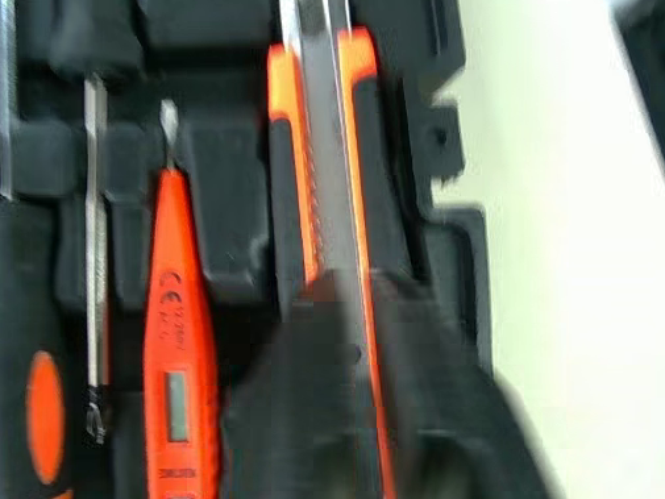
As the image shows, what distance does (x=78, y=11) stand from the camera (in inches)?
5.03

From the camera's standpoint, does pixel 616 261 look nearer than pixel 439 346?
No

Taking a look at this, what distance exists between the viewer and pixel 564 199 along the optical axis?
0.508ft

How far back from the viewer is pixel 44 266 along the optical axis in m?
0.126

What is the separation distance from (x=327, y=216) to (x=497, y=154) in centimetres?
6.3

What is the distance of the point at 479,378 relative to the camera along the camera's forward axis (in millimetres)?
71

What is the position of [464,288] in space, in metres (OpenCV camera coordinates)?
(0.034, 0.010, 0.138)

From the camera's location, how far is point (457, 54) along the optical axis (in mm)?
142

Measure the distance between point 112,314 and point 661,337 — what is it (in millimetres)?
152

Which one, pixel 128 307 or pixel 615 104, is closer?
pixel 128 307

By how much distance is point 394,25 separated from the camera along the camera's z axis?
143 mm

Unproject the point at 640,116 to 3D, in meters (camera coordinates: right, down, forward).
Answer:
(0.093, -0.040, 0.161)

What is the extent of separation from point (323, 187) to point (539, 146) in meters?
0.073

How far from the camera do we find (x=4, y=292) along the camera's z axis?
119 mm

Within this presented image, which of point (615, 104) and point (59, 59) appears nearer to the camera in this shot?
point (59, 59)

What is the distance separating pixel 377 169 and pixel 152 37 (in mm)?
68

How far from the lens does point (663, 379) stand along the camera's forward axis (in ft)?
0.493
